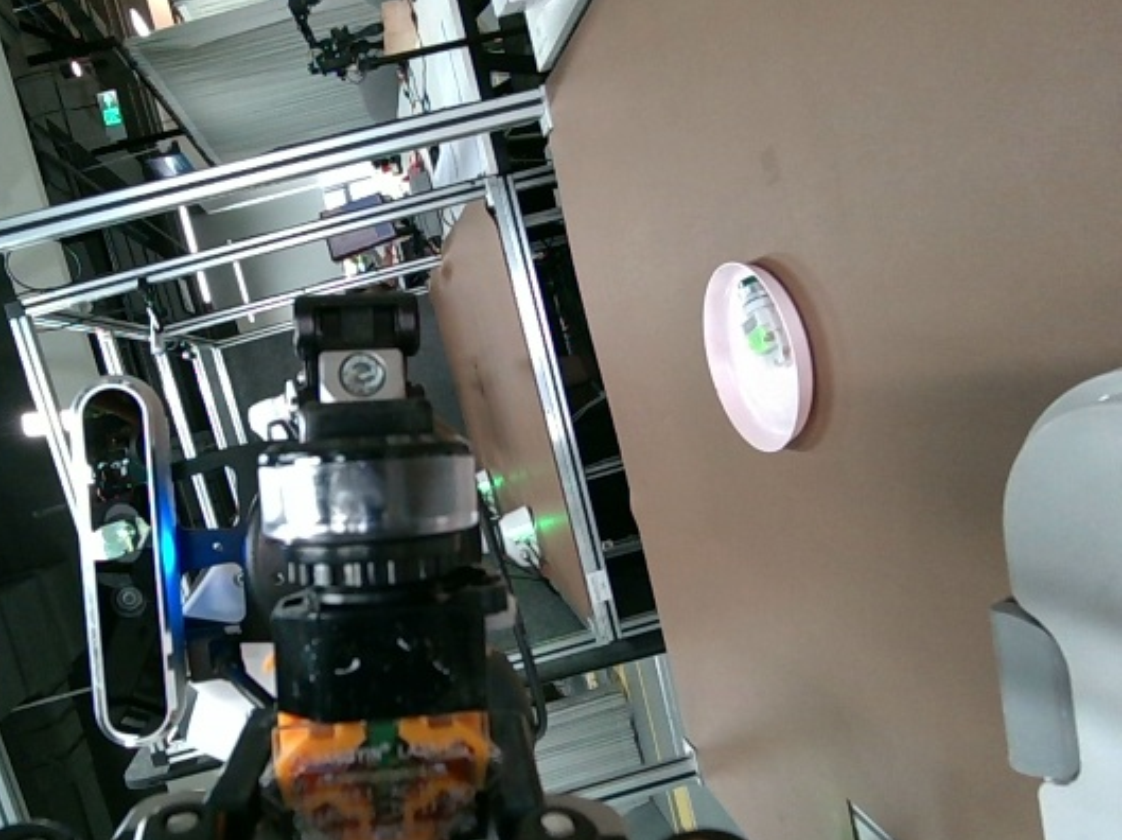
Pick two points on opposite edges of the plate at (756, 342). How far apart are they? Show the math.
True size ≈ 17.8 cm
Edges: (736, 263), (782, 448)
Apparent size = sqrt((782 - 736)^2 + (448 - 263)^2) = 191 px
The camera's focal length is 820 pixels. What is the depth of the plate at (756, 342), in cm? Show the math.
Distance from the camera = focal length * true size / apparent size = 820 * 17.8 / 191 = 76.4 cm
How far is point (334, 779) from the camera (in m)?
0.123
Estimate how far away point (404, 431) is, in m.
0.139
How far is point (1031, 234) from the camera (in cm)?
43.8
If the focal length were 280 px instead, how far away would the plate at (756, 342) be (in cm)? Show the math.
Distance from the camera = focal length * true size / apparent size = 280 * 17.8 / 191 = 26.1 cm
